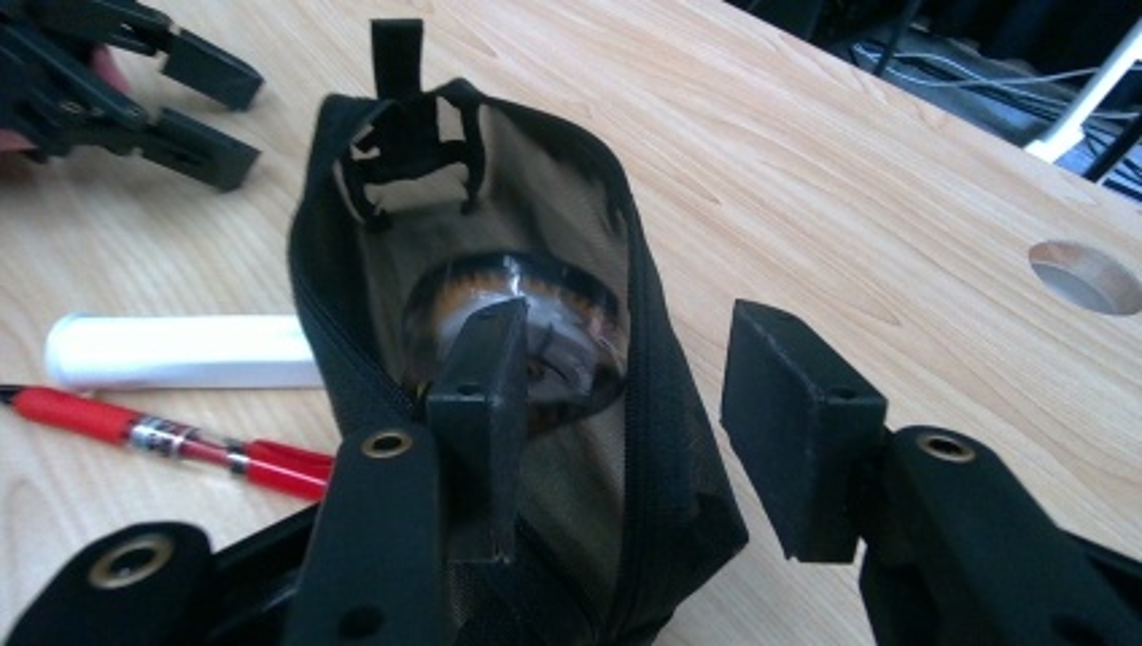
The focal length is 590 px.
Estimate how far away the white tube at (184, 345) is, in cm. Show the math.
Real size ≈ 2.2 cm
Edge pixels: (184, 318), (184, 386)
Size in the image = 386 - 318 = 68 px
Depth = focal length · real size / size in the image = 590 · 2.2 / 68 = 19.1 cm
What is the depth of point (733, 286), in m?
0.253
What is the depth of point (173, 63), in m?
0.282
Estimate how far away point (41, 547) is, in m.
0.167
